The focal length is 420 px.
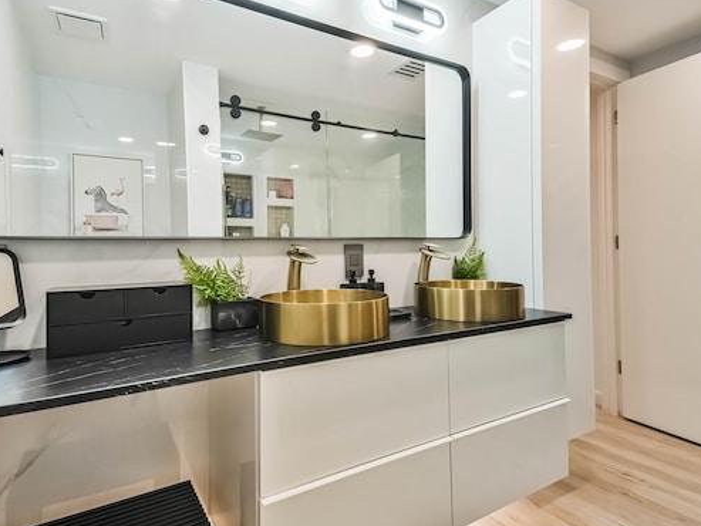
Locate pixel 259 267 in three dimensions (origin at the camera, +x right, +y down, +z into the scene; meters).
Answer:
(-0.31, 0.02, 1.42)

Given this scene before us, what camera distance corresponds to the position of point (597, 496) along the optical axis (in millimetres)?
1816

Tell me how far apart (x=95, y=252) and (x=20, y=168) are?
28cm

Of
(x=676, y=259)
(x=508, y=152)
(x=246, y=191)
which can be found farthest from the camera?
(x=676, y=259)

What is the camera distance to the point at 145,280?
121 cm

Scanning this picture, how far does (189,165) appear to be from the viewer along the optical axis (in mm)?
1253

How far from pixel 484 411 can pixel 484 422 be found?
1.4 inches

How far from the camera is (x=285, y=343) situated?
109cm

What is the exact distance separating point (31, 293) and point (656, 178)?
2.95 metres

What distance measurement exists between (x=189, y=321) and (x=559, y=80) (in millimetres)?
1774

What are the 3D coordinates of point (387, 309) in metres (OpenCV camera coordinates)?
(0.10, 0.13, 1.20)

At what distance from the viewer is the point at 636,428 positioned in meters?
2.53

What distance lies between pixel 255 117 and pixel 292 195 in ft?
0.95

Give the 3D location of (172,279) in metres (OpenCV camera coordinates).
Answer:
(-0.55, 0.05, 1.26)

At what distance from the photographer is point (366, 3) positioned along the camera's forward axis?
1640mm

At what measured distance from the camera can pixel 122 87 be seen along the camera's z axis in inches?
45.7

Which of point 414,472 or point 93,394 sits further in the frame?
point 414,472

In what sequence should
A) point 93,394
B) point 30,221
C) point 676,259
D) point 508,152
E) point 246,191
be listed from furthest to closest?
point 676,259 > point 508,152 > point 246,191 > point 30,221 > point 93,394

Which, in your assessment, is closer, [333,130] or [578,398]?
[333,130]

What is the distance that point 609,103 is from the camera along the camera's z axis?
8.71 ft

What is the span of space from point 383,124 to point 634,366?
7.12 ft

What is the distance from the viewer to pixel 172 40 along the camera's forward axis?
1234 mm

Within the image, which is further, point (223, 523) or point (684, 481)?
point (684, 481)
